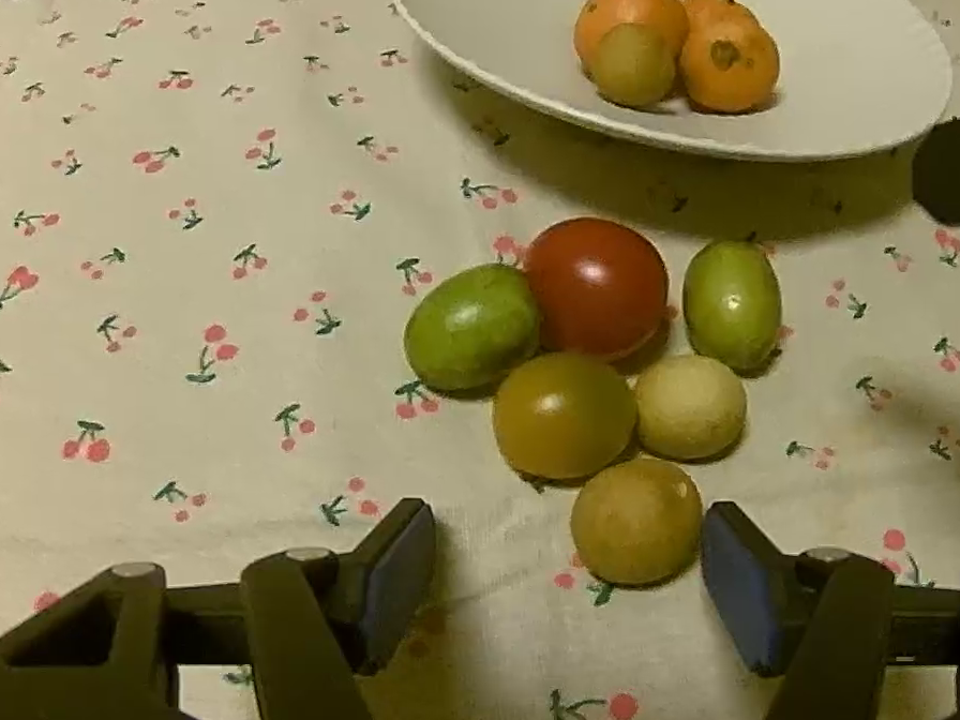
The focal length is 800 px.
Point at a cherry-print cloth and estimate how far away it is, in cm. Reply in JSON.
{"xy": [45, 275], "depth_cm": 19.9}
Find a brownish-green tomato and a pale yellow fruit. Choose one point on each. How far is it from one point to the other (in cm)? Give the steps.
Brownish-green tomato: pixel (565, 415), depth ≈ 16.8 cm
Pale yellow fruit: pixel (690, 406), depth ≈ 17.9 cm
Offset across the image ≈ 2.8 cm
Depth offset = 17.9 - 16.8 = 1.1 cm
Distance = sqrt(offset across the image^2 + depth offset^2) = sqrt(2.8^2 + 1.1^2) = 3.0 cm
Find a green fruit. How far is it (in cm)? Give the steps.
Location: (474, 326)
Edges: (416, 377), (528, 284)
Size in pixels = sqrt((528 - 416)^2 + (377 - 284)^2) = 146 px
Actual size ≈ 3.4 cm
Depth = focal length * actual size / size in pixels = 800 * 3.4 / 146 = 18.6 cm
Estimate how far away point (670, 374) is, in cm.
18.3
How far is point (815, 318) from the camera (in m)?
0.224
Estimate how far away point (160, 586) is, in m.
0.086
